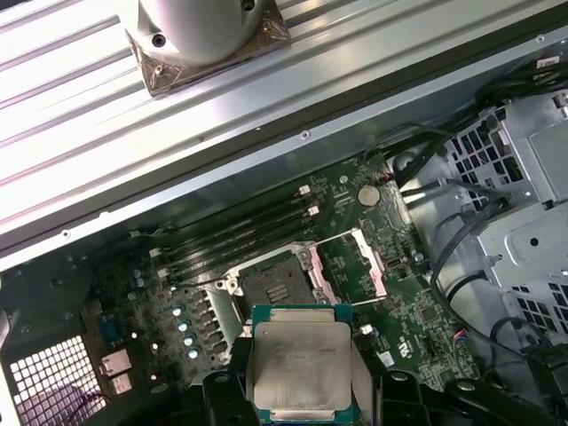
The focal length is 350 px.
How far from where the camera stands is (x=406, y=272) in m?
0.325

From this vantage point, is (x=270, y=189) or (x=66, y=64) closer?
(x=270, y=189)

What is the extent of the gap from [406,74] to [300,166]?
0.393ft

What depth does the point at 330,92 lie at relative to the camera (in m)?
0.359

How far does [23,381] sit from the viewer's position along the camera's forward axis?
0.736 ft

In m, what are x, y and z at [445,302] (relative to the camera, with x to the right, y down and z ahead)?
(0.148, 0.077, 0.316)

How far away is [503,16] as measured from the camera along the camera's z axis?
362 millimetres

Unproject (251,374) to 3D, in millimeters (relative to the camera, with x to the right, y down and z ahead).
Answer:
(-12, 64, 143)

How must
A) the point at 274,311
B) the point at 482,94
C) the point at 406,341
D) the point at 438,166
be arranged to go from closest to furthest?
the point at 274,311 → the point at 482,94 → the point at 406,341 → the point at 438,166

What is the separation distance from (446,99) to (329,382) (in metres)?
0.226

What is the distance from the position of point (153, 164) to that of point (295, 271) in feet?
0.604

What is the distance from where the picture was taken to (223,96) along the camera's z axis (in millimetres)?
370

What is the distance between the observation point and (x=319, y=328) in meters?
0.156

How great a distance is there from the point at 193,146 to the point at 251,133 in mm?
194

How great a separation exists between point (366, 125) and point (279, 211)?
0.448 feet

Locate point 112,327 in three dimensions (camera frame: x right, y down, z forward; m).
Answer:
(-0.156, 0.102, 0.322)

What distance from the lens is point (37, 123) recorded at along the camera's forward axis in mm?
374

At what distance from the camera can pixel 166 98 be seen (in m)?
0.370

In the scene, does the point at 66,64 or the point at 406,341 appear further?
the point at 66,64

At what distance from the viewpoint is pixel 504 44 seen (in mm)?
188

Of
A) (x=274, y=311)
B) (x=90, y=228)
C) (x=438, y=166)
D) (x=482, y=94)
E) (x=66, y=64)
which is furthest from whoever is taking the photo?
(x=66, y=64)

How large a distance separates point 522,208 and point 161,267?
0.295 m

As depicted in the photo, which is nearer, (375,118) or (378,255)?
(375,118)
